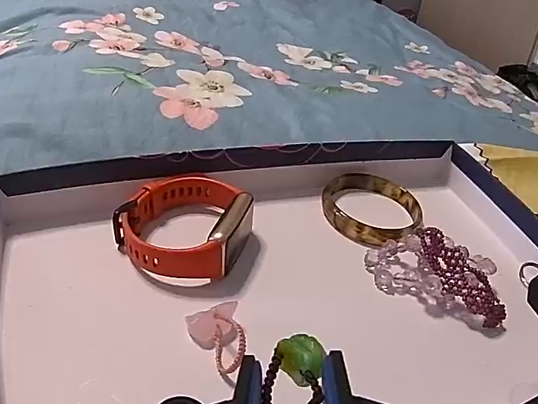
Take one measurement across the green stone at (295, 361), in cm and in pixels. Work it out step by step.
Actual size ≈ 1.3 cm
Opposite edges: (280, 368), (324, 350)
Apparent size = √((324 - 280)² + (368 - 350)²) = 48 px
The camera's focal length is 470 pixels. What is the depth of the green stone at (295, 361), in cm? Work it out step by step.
Distance = focal length × actual size / apparent size = 470 × 1.3 / 48 = 12.7 cm
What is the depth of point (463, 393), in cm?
19.1
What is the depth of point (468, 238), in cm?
28.3
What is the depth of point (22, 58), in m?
0.488
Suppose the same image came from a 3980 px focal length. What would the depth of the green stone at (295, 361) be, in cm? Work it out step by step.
Distance = focal length × actual size / apparent size = 3980 × 1.3 / 48 = 107.8 cm
